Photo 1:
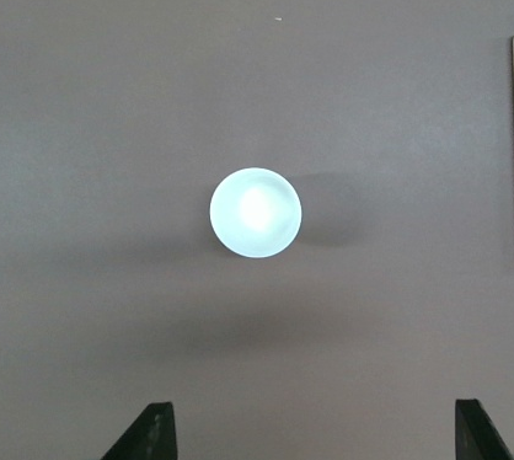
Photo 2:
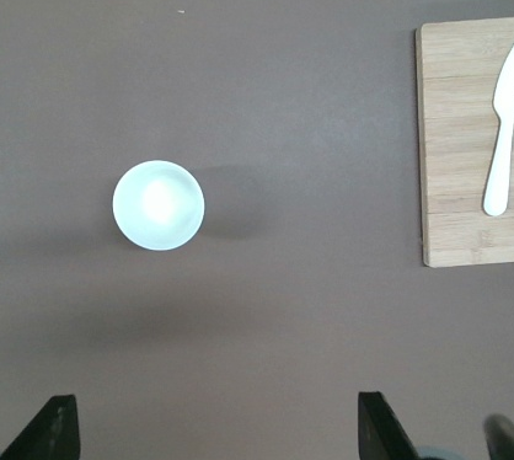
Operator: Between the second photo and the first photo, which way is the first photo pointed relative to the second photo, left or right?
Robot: left
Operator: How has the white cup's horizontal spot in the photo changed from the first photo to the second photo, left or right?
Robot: left
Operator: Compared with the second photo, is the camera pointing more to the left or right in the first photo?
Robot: left
